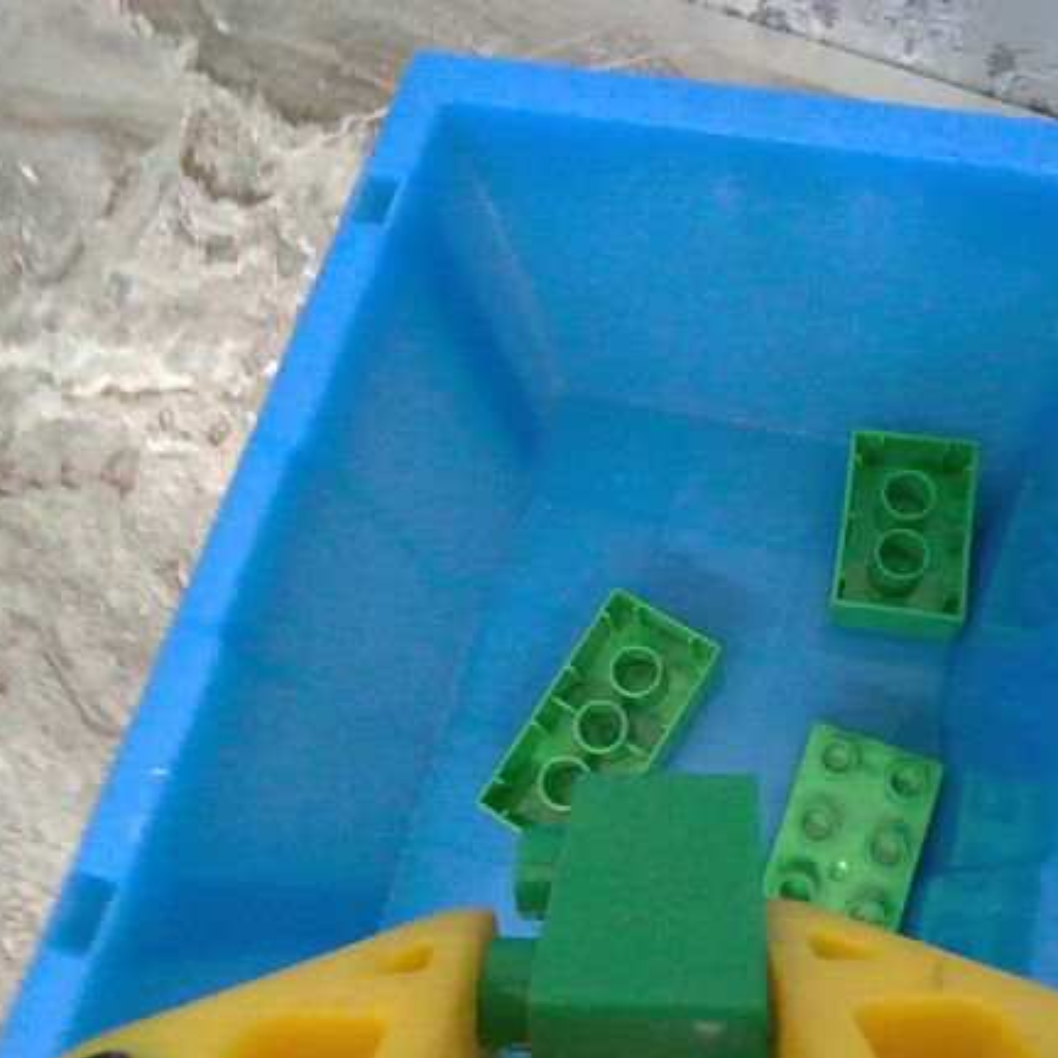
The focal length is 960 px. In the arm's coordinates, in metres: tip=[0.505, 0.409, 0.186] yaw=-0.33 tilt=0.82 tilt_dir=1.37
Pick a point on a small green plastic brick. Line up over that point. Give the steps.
Small green plastic brick: at (900, 574)
Where the gripper would land: (623, 951)
Gap right in the picture ≈ 0.054 m
Gap up in the picture ≈ 0.089 m
Picture right, in the arm's axes = (cos(yaw), sin(yaw)) = (cos(-0.33), sin(-0.33)) = (0.946, -0.324)
Picture up, in the arm's axes = (-sin(yaw), cos(yaw)) = (0.324, 0.946)
Move = gap right × picture right + gap up × picture up = 0.054 × (0.946, -0.324) + 0.089 × (0.324, 0.946) = (0.080, 0.067) m
Goal = tip + move = (0.505, 0.409) + (0.080, 0.067) = (0.585, 0.476) m
Distance to move = √(0.080² + 0.067²) = 0.104 m
Lined up before the move (within 0.02 m)? 0.104 ≥ 0.02, so no
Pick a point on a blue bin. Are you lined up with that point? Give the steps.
Blue bin: at (613, 307)
Where the gripper would land: (623, 951)
Gap right in the picture ≈ -0.012 m
Gap up in the picture ≈ 0.150 m
Picture right, in the arm's axes = (cos(yaw), sin(yaw)) = (cos(-0.33), sin(-0.33)) = (0.946, -0.324)
Picture up, in the arm's axes = (-sin(yaw), cos(yaw)) = (0.324, 0.946)
Move = gap right × picture right + gap up × picture up = -0.012 × (0.946, -0.324) + 0.150 × (0.324, 0.946) = (0.037, 0.146) m
Goal = tip + move = (0.505, 0.409) + (0.037, 0.146) = (0.542, 0.555) m
Distance to move = √(0.037² + 0.146²) = 0.151 m
Lined up (within 0.02 m)? 0.151 ≥ 0.02, so no
